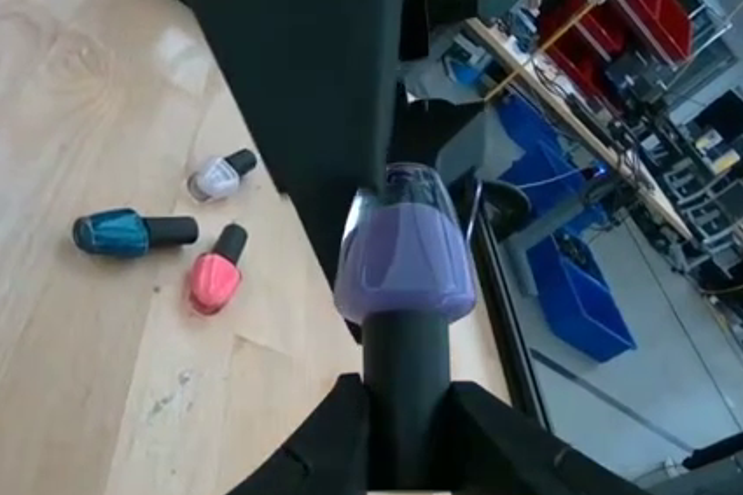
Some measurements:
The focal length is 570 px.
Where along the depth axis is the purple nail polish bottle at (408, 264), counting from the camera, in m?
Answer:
0.101 metres
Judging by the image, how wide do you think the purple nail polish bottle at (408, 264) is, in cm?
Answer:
2.3 centimetres
